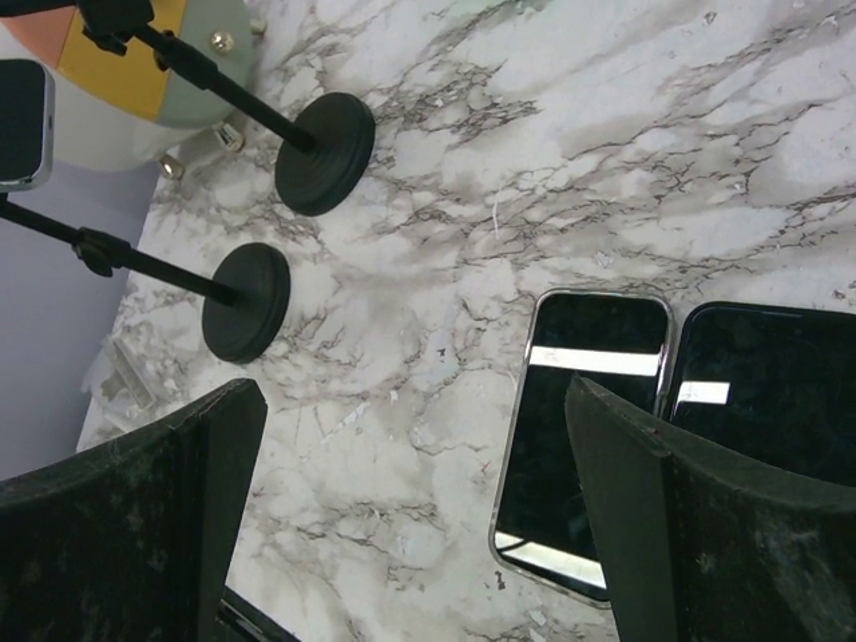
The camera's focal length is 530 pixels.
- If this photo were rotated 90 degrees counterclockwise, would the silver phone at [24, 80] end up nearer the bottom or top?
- bottom
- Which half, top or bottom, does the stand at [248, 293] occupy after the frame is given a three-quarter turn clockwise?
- bottom
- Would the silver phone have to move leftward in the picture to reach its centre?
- no
